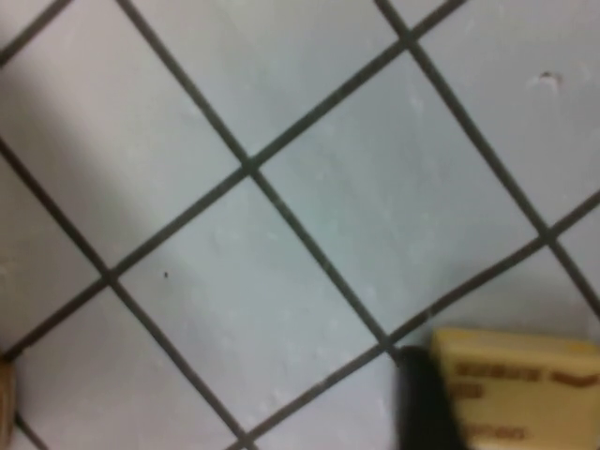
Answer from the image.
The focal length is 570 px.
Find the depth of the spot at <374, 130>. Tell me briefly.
Depth: 12.5 centimetres.

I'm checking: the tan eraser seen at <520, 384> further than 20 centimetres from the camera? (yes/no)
No.

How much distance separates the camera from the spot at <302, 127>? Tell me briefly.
Estimated at 12.3 centimetres.

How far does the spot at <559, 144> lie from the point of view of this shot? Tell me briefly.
Close to 12.2 centimetres.

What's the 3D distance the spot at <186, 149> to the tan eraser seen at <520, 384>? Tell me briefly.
The distance is about 8.6 centimetres.

